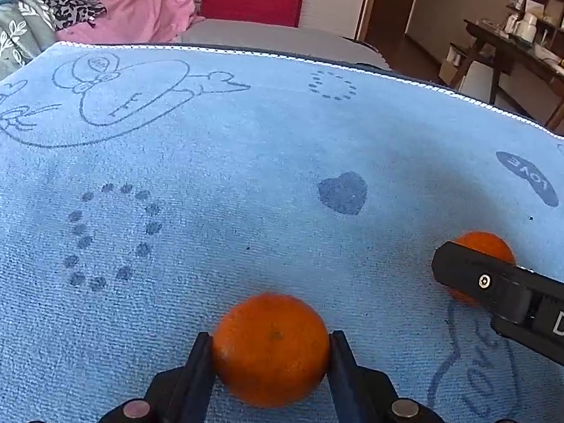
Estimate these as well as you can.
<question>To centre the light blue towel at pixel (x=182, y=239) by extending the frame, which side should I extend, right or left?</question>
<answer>left</answer>
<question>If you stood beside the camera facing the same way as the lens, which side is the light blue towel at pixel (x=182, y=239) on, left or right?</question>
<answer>left</answer>
